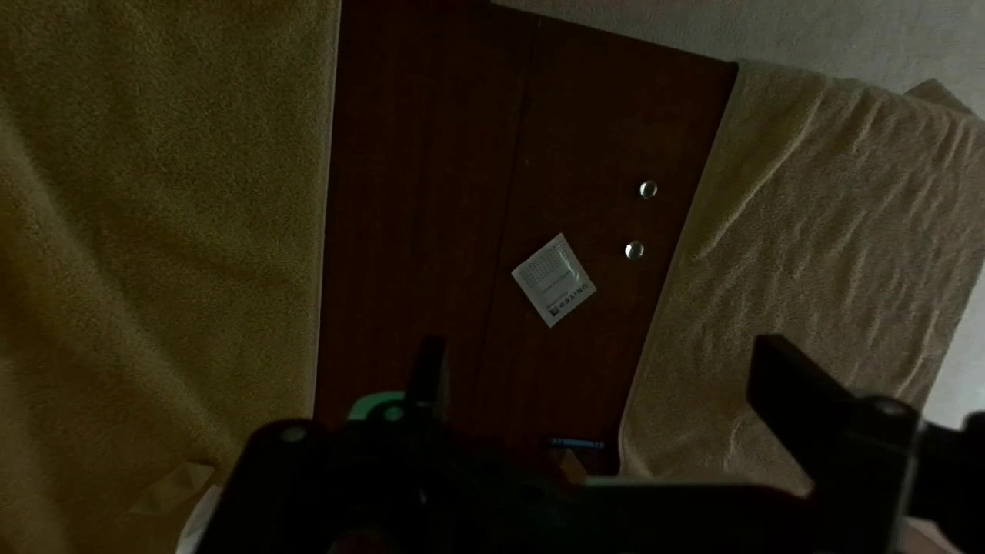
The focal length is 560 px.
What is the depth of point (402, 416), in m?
0.114
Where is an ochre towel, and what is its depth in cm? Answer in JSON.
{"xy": [170, 191], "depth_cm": 41.5}
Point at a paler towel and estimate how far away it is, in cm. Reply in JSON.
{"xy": [831, 231], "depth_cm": 67.4}
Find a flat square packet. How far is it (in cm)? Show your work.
Pixel: (555, 280)
Endpoints: (528, 299), (580, 263)
Size in the image = √((580 − 528)² + (299 − 263)²) = 63 px
Real size ≈ 6.3 cm
Distance = focal length × real size / size in the image = 560 × 6.3 / 63 = 56.0 cm
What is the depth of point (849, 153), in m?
0.641
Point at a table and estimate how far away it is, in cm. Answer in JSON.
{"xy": [415, 231], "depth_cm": 50.1}
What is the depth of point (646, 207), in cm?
57.8
